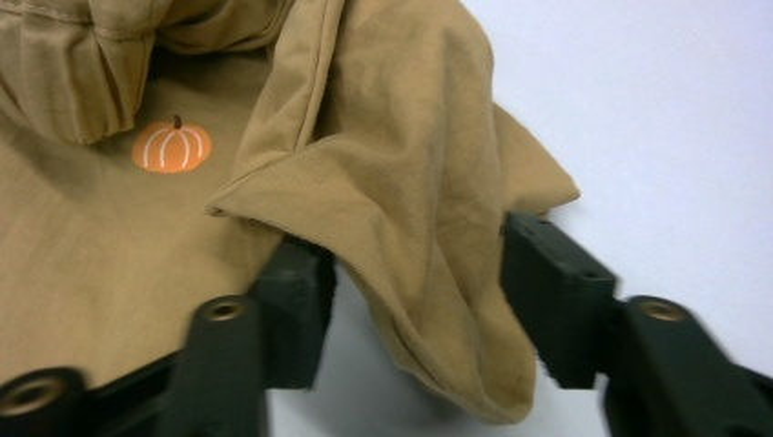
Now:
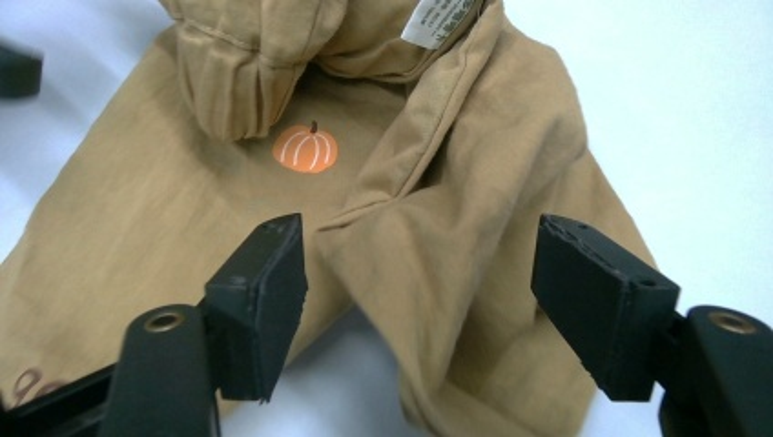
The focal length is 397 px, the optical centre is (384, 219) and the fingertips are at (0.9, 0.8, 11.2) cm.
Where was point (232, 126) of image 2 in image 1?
[87, 123]
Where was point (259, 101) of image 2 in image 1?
[112, 85]
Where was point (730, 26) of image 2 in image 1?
out of view
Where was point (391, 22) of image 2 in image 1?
out of view
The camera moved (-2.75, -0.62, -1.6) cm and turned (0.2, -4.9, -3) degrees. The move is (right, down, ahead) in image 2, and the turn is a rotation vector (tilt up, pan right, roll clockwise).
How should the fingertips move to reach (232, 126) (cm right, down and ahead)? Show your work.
Same point in image 1: (87, 123)
Lens distortion: small
Without the rotation = (87, 123) rotated by (-0.2, 4.9, 3) degrees = (142, 116)
Disparity in x = 142 - 232 = -90 px
Pixels from centre = 142 - 384 = -242 px
Depth = (focal length · move right - pixels from centre · move ahead) / disparity = (397 · (-2.75) - (-242) · (-1.6)) / (-90) = (-1091.75 - 387.2) / (-90) = -1478.95 / (-90) = 16.4 cm
Right of the camera = (x - centre x) · depth / focal length = (232 - 384) · 16.4 / 397 = -6.3 cm
Down from the camera = (y - centre y) · depth / focal length = (126 - 219) · 16.4 / 397 = -3.8 cm
From the fingertips = (right, down, depth) - fingertips = (-6.3, -3.8, 16.4) - (0.9, 0.8, 11.2) = (-7.2, -4.6, 5.2) cm
Between the fingers? no
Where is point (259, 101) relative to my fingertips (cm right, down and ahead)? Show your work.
Same point in image 1: (112, 85)
Lens distortion: small
Without the rotation = (112, 85) rotated by (-0.2, 4.9, 3) degrees = (166, 81)
Disparity in x = 166 - 259 = -93 px
Pixels from centre = 166 - 384 = -218 px
Depth = (focal length · move right - pixels from centre · move ahead) / disparity = (397 · (-2.75) - (-218) · (-1.6)) / (-93) = (-1091.75 - 348.8) / (-93) = -1440.55 / (-93) = 15.5 cm
Right of the camera = (x - centre x) · depth / focal length = (259 - 384) · 15.5 / 397 = -4.9 cm
Down from the camera = (y - centre y) · depth / focal length = (101 - 219) · 15.5 / 397 = -4.6 cm
From the fingertips = (right, down, depth) - fingertips = (-4.9, -4.6, 15.5) - (0.9, 0.8, 11.2) = (-5.8, -5.4, 4.3) cm
Between the fingers? no
